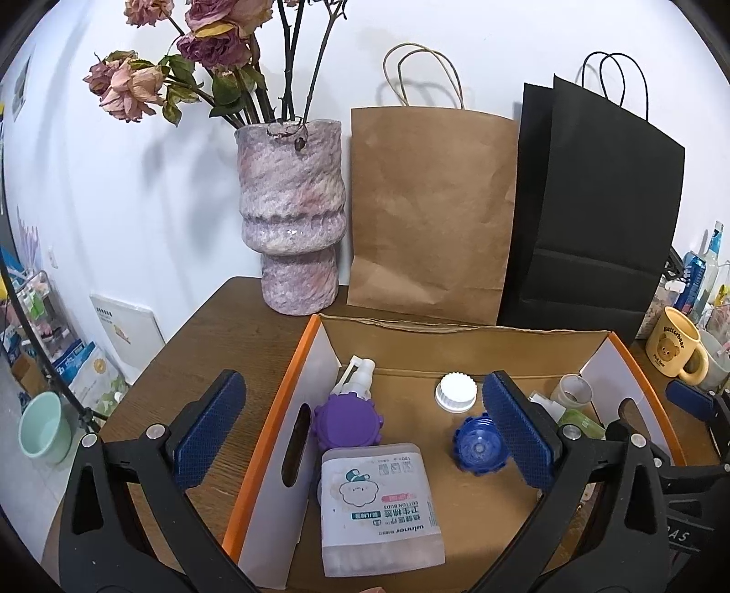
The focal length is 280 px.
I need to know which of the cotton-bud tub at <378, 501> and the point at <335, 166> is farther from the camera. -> The point at <335, 166>.
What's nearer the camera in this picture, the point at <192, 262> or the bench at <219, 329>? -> The bench at <219, 329>.
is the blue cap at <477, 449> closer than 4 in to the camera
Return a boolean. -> False
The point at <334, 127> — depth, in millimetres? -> 262 mm.
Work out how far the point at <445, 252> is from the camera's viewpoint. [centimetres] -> 32.0 cm.
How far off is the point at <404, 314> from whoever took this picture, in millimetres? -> 359 mm.
